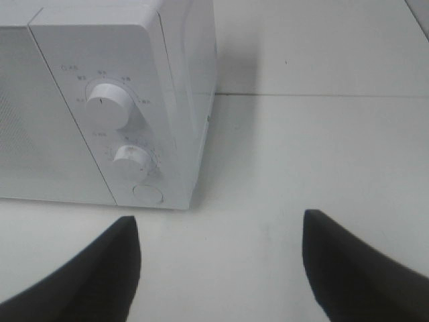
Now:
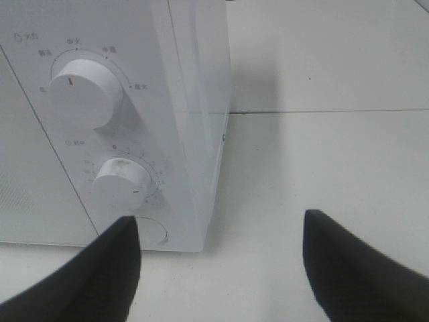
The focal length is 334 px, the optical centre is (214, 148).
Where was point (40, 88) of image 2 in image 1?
[76, 99]
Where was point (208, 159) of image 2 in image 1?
[194, 141]
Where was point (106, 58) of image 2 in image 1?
[124, 83]
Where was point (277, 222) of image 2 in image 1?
[246, 188]
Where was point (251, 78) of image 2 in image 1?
[236, 60]
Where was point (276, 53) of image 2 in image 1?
[260, 35]
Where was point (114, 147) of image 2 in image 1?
[126, 138]
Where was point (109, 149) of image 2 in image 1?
[123, 139]
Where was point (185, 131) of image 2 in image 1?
[176, 127]
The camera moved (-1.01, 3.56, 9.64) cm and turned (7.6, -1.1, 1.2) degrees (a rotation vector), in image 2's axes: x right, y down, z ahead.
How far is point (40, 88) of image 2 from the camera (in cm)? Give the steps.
In image 1: (76, 99)
Lens distortion: small
With the camera's turn undone = (76, 99) rotated by (-7.6, 1.1, -1.2) degrees = (84, 147)
Parallax in y = 147 - 88 = 59 px
Pixels from centre = 147 - 148 = -1 px
Depth = (focal length · move down - pixels from centre · move ahead) / parallax = (334 · 3.56 - (-1) · 9.64) / 59 = (1189.04 - (-9.64)) / 59 = 1198.68 / 59 = 20.3 cm
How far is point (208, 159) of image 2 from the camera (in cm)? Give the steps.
In image 1: (194, 141)
Lens distortion: small
With the camera's turn undone = (194, 141) rotated by (-7.6, 1.1, -1.2) degrees = (201, 186)
Parallax in y = 186 - 159 = 27 px
Pixels from centre = 186 - 148 = 38 px
Depth = (focal length · move down - pixels from centre · move ahead) / parallax = (334 · 3.56 - 38 · 9.64) / 27 = (1189.04 - 366.32) / 27 = 822.72 / 27 = 30.5 cm
